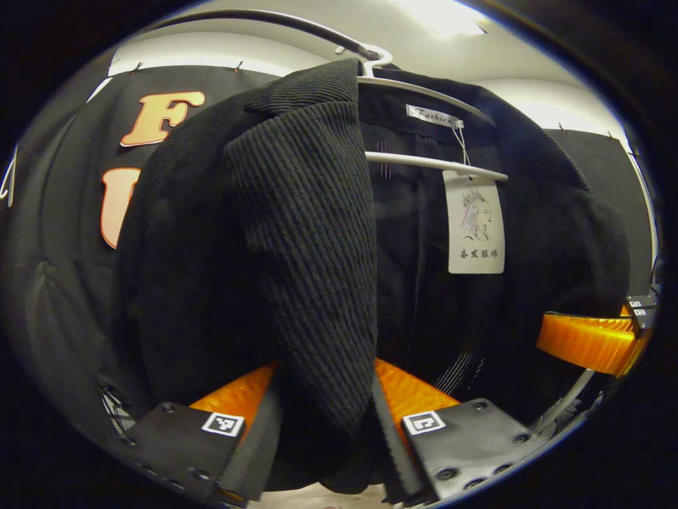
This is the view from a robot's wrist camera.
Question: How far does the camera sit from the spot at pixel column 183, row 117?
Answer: 497 millimeters.

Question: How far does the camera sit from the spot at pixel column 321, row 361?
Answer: 83 millimeters.

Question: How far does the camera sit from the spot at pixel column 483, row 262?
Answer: 144 millimeters.

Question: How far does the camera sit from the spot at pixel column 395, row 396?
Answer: 78 millimeters.

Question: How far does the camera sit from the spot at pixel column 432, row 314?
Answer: 153 millimeters.

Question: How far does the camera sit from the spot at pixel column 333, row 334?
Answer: 85 millimeters.

